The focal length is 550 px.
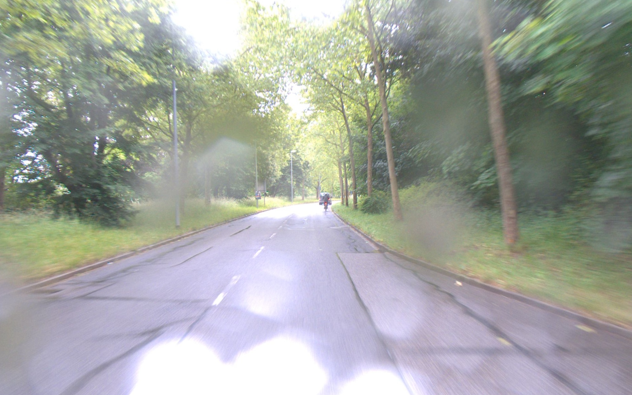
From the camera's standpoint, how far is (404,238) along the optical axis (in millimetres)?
14957

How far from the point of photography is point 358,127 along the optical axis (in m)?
44.8

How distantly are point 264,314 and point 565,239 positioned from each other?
6.50m

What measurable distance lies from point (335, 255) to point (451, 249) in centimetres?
358

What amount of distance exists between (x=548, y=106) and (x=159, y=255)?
11.0m

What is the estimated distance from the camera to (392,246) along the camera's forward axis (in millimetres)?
15021

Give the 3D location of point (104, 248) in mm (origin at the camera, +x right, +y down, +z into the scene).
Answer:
(-5684, 1296, 14820)

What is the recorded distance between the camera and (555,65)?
6.07m

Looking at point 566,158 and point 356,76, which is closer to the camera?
point 566,158

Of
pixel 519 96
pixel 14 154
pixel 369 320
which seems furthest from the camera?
pixel 14 154

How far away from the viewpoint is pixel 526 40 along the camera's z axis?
6.26 m

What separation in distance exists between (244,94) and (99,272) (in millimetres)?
21148

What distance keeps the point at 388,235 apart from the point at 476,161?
3683 millimetres

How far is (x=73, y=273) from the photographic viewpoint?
1158 cm

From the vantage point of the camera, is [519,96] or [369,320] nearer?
[369,320]

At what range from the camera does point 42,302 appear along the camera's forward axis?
8.92 metres

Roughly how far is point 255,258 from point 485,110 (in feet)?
25.9

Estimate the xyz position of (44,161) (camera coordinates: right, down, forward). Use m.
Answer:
(-9.85, -1.25, 20.08)

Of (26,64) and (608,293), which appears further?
(26,64)

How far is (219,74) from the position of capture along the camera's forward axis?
26.9 m

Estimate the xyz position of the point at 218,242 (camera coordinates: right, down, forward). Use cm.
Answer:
(-352, 154, 1979)

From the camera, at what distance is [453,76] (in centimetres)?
1673

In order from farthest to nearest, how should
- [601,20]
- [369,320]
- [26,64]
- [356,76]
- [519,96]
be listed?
[356,76] > [26,64] > [519,96] > [369,320] > [601,20]
